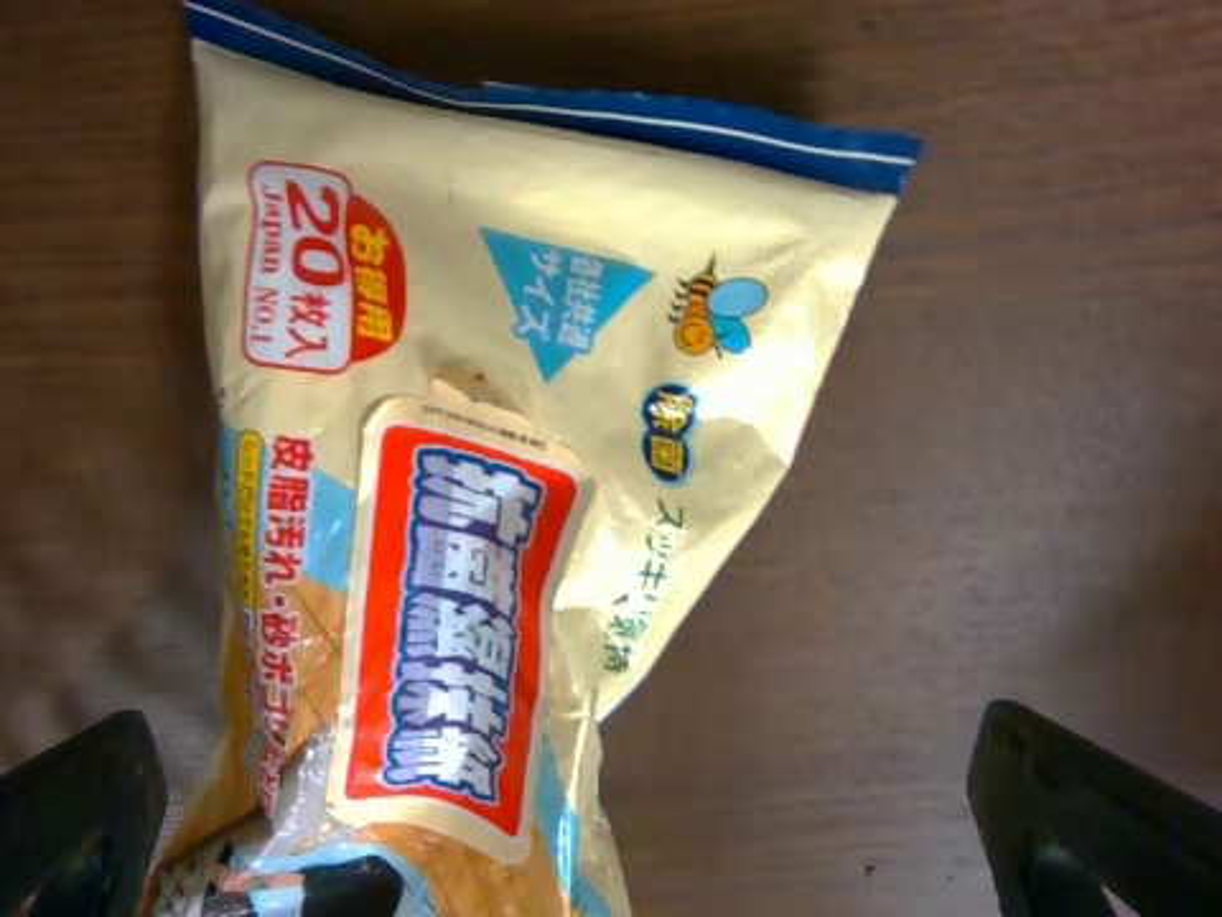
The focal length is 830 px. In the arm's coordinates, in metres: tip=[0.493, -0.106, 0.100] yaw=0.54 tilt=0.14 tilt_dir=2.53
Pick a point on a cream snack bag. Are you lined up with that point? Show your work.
Cream snack bag: pixel (523, 485)
Going straight down, the gripper lands at: (585, 550)
Gap right in the picture ~ -0.012 m
Gap up in the picture ~ 0.009 m
Picture right, in the arm's axes = (cos(yaw), sin(yaw)) = (cos(0.54), sin(0.54)) = (0.858, 0.514)
Picture up, in the arm's axes = (-sin(yaw), cos(yaw)) = (-0.514, 0.858)
Move = gap right * picture right + gap up * picture up = -0.012 * (0.858, 0.514) + 0.009 * (-0.514, 0.858) = (-0.015, 0.002) m
Target = tip + move = (0.493, -0.106) + (-0.015, 0.002) = (0.478, -0.104) m
Distance to move = sqrt((-0.015)**2 + 0.002**2) = 0.015 m
Lined up (within 0.02 m)? 0.015 < 0.02, so yes
